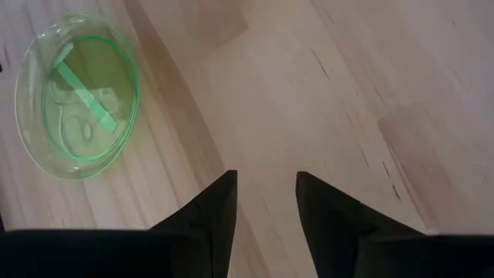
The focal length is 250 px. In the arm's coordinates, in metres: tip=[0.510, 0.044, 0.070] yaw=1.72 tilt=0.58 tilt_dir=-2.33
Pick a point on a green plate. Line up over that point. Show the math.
Green plate: pixel (77, 97)
Spot straight below the gripper: (301, 177)
Gap right in the image ≈ -0.213 m
Gap up in the image ≈ 0.076 m
Image right, in the arm's axes = (cos(yaw), sin(yaw)) = (cos(1.72), sin(1.72)) = (-0.149, 0.989)
Image up, in the arm's axes = (-sin(yaw), cos(yaw)) = (-0.989, -0.149)
Move = gap right × image right + gap up × image up = -0.213 × (-0.149, 0.989) + 0.076 × (-0.989, -0.149) = (-0.043, -0.222) m
Target = tip + move = (0.510, 0.044) + (-0.043, -0.222) = (0.467, -0.178) m
Distance to move = √((-0.043)² + (-0.222)²) = 0.226 m
Lined up already (within 0.02 m)? 0.226 ≥ 0.02, so no
